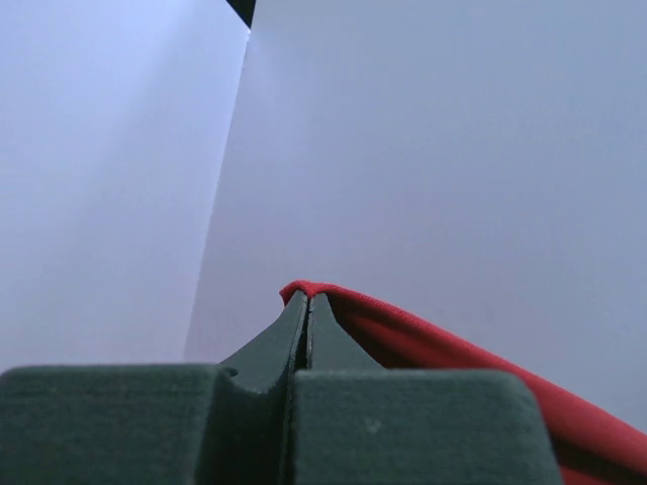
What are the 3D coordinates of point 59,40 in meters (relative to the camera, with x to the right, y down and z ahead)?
(-0.353, -0.273, 0.518)

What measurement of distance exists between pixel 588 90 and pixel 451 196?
270 millimetres

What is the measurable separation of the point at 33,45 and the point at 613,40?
0.84 metres

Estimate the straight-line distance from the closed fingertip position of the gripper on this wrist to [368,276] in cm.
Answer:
60.5

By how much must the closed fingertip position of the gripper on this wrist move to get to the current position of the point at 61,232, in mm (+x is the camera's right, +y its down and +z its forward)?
(-367, -39, 403)

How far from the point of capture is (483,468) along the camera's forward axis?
0.095ft

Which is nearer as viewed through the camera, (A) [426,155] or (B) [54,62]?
(B) [54,62]

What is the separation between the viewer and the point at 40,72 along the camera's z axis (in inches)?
19.79

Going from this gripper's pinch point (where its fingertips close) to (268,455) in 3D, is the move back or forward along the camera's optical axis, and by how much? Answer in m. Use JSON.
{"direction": "back", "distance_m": 0.090}

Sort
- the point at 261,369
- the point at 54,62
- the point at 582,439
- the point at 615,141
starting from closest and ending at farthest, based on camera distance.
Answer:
1. the point at 261,369
2. the point at 582,439
3. the point at 54,62
4. the point at 615,141

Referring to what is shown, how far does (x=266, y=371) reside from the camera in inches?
2.93

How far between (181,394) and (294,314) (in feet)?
0.27

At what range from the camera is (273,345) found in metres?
0.09

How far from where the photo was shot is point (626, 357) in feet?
1.97

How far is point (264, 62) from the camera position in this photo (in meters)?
0.84

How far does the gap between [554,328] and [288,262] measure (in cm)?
48.7

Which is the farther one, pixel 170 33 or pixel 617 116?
pixel 170 33

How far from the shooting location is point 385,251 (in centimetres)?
73.6

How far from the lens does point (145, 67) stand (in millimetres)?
645

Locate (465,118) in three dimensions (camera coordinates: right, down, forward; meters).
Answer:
(0.246, -0.227, 0.695)

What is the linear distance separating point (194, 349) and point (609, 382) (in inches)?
30.67

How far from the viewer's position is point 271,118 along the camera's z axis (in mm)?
826

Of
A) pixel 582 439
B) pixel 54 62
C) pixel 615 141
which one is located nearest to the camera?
pixel 582 439

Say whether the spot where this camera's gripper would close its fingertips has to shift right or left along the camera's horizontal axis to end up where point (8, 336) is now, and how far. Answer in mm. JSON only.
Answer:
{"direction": "left", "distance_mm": 405}

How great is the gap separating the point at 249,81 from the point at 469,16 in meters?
0.45

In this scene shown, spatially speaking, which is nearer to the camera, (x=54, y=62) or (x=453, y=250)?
(x=54, y=62)

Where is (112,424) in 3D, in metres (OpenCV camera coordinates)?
(-0.017, 0.014, 0.031)
